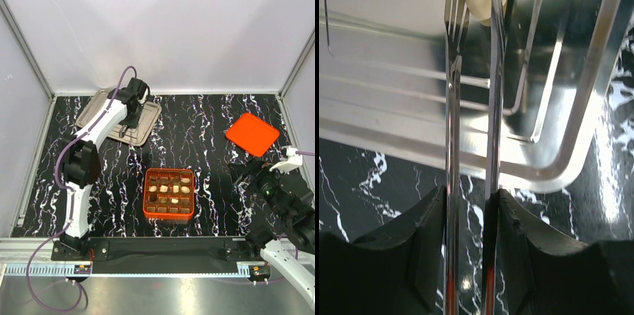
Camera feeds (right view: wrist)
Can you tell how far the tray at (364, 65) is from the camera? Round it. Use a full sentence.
Seen from the camera, the tray at (364, 65) lies at a depth of 25 centimetres.
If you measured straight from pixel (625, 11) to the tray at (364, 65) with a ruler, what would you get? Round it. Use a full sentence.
Measured point to point, pixel (625, 11) and the tray at (364, 65) are 23 centimetres apart.
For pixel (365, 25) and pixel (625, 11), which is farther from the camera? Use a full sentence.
In terms of distance to the camera, between pixel (365, 25) and pixel (625, 11) the larger belongs to pixel (365, 25).
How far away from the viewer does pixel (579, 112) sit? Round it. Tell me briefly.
Looking through the camera, pixel (579, 112) is about 21 centimetres away.
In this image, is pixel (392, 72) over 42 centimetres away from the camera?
No
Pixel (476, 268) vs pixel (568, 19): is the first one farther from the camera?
Yes
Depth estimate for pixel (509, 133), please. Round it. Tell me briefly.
The z-distance from the camera to pixel (509, 133) is 24 centimetres.
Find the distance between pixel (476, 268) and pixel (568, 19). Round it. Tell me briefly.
Between pixel (476, 268) and pixel (568, 19), the distance is 27 centimetres.
